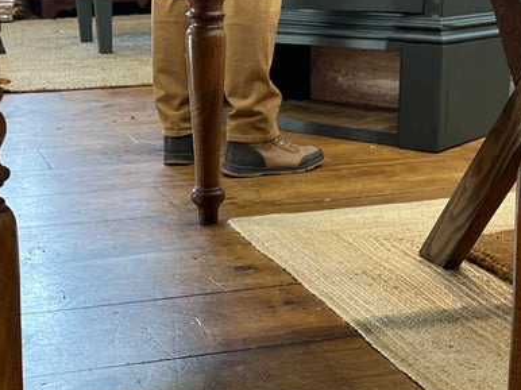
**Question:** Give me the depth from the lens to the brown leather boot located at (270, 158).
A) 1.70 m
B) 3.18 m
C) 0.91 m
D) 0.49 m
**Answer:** B

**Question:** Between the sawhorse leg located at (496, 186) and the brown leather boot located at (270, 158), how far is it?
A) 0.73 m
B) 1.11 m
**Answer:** B

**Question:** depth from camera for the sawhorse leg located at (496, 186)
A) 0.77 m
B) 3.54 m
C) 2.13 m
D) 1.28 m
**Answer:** C

